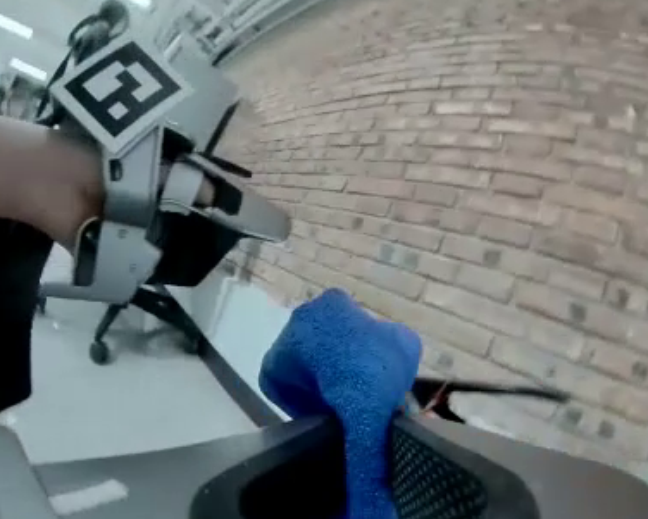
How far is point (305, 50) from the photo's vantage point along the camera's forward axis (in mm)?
1342

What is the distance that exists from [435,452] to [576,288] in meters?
0.505

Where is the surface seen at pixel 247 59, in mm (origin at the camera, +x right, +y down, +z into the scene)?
(-750, -1803, 2091)

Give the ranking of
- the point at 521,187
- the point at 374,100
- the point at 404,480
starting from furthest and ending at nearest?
the point at 374,100
the point at 521,187
the point at 404,480

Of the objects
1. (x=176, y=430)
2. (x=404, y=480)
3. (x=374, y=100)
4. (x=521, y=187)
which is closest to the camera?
(x=404, y=480)

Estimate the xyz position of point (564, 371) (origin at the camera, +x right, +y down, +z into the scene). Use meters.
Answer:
(0.419, 0.194, 0.311)

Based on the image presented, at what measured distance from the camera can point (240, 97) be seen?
1.700 meters

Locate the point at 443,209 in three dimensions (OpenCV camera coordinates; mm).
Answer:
(275, -122, 562)

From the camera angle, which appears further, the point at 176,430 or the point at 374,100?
the point at 374,100

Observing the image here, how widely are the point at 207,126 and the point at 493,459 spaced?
77.30 inches

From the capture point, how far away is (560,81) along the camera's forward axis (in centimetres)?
43.2

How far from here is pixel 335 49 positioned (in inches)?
44.60

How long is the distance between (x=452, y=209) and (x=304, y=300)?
18.63 inches

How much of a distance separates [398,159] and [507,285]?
44.9cm

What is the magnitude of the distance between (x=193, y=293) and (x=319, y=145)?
0.831 meters

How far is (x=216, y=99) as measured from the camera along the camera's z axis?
1.564m

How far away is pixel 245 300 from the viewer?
0.901 metres

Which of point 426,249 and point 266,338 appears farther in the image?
point 266,338

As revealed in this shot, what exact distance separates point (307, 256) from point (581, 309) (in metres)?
0.705

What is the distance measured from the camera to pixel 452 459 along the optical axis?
55 millimetres

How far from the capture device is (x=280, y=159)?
107.8cm

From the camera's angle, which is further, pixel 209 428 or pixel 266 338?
pixel 266 338

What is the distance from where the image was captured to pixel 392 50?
0.862m
